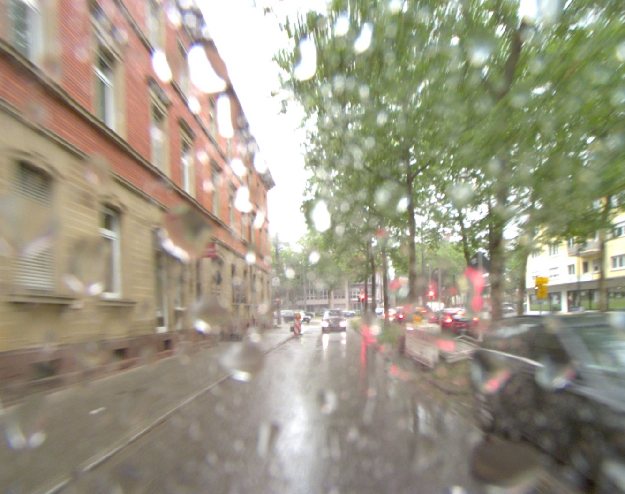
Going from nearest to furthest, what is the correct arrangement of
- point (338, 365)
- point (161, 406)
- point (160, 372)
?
point (161, 406) → point (160, 372) → point (338, 365)

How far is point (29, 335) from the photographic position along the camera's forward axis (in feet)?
23.3

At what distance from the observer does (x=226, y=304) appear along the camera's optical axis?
20289 mm

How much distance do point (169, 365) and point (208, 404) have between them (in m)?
4.65

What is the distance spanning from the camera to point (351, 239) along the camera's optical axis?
34055 millimetres

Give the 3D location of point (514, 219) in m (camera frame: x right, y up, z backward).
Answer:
(4.03, 0.50, -8.49)

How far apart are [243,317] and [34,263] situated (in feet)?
53.9

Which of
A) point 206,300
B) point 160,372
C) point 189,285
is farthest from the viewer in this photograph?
point 206,300

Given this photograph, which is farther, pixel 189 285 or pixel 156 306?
pixel 189 285

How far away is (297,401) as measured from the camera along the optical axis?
7.71 metres

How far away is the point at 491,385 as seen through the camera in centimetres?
463

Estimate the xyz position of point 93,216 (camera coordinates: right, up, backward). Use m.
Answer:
(-4.56, 0.56, -9.38)

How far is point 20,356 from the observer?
6.79 meters

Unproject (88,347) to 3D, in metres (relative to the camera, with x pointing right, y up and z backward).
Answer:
(-4.52, -2.07, -8.66)

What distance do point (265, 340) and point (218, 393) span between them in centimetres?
1394

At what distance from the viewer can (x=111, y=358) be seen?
9701mm

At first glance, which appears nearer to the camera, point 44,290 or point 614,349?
point 614,349

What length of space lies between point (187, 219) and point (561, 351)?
13735 millimetres

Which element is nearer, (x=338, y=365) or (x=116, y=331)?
(x=116, y=331)

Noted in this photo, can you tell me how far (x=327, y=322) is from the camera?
3215 centimetres

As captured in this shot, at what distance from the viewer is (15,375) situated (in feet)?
21.5

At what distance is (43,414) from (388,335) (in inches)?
675

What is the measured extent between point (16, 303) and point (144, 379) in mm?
3769
